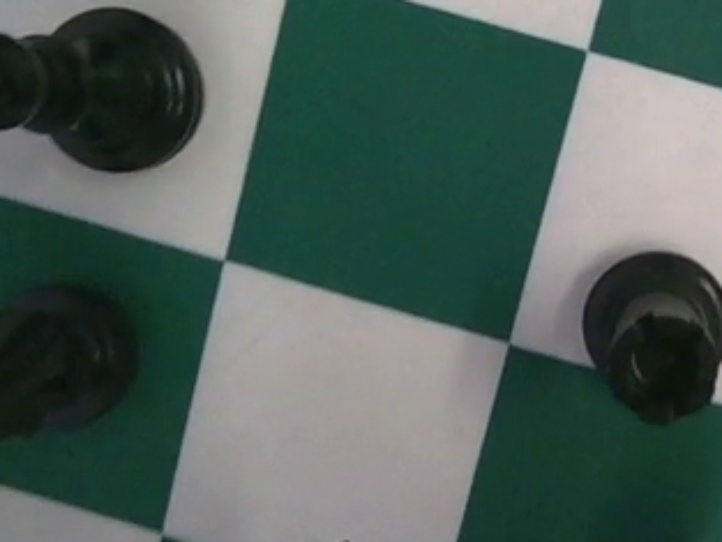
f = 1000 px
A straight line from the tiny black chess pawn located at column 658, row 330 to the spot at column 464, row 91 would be 42 mm long.
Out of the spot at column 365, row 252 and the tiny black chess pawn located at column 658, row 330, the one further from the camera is the spot at column 365, row 252.
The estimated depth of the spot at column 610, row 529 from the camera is 123 mm.
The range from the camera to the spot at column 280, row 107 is 127 mm.
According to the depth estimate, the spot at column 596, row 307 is 117 mm from the camera.
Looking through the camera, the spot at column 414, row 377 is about 127 mm away.
